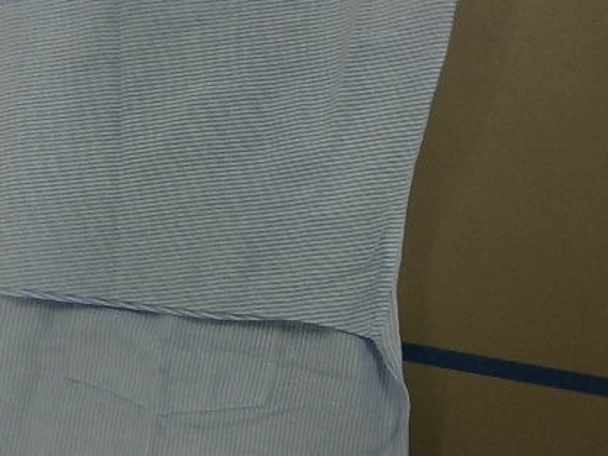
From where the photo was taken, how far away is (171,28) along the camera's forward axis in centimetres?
37.8

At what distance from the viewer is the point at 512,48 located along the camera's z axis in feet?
1.23

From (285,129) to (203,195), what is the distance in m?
0.06

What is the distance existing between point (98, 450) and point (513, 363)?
8.97 inches

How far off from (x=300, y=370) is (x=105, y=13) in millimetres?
229

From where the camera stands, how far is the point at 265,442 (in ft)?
1.21

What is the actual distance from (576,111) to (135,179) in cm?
24.6

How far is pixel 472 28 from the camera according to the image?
378mm

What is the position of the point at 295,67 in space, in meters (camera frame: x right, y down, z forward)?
(-0.004, -0.089, 0.372)

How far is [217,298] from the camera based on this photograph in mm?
362

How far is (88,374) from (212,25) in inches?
8.12

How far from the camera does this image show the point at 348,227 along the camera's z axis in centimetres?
35.9

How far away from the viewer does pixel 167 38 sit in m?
0.38

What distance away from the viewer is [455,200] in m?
0.37

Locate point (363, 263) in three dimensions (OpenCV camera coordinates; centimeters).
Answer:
(3.1, 1.9, 36.0)

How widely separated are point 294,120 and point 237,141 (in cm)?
3.4

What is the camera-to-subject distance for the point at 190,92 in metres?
0.38

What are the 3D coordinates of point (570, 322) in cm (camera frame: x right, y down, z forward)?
(14.2, 5.0, 36.9)
